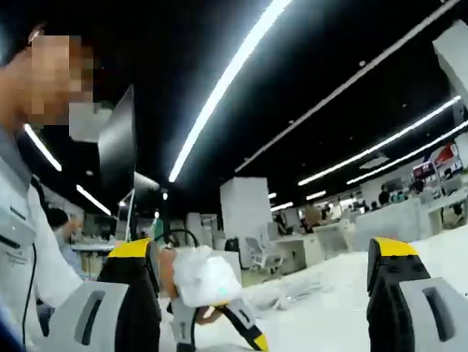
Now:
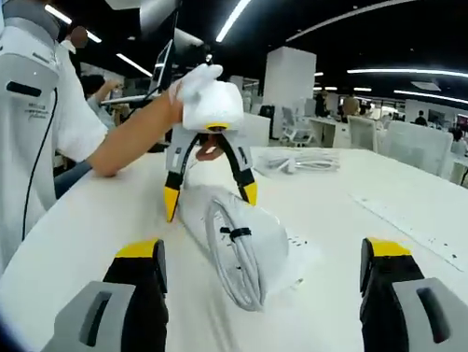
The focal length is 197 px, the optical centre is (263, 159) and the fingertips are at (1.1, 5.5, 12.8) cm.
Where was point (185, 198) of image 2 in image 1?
out of view
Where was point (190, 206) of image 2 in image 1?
out of view
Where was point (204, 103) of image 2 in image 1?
[204, 287]
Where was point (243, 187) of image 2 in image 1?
[253, 340]
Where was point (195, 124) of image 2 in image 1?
[198, 304]
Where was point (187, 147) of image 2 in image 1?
[191, 320]
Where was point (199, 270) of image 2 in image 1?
out of view
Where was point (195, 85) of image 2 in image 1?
[191, 270]
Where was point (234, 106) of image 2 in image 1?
[231, 283]
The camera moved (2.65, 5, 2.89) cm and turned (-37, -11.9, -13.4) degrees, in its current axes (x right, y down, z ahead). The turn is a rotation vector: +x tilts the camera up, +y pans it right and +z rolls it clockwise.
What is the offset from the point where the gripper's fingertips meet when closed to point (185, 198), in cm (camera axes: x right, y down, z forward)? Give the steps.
Match in image 1: out of view, so can't triangulate
Depth ≈ 27.3 cm
Right of the camera ≈ -11.4 cm
Down from the camera ≈ 5.8 cm
Offset = (right, down, depth) − fingertips = (-11.4, 5.8, 27.3) − (1.1, 5.5, 12.8) = (-12.5, 0.3, 14.5) cm
Would closing now pinch that exact spot? no
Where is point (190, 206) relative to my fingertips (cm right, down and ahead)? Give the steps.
Match in image 1: out of view, so can't triangulate
Depth ≈ 25.3 cm
Right of the camera ≈ -10.0 cm
Down from the camera ≈ 6.5 cm
Offset = (right, down, depth) − fingertips = (-10.0, 6.5, 25.3) − (1.1, 5.5, 12.8) = (-11.1, 1.0, 12.5) cm
Would closing now pinch that exact spot? no
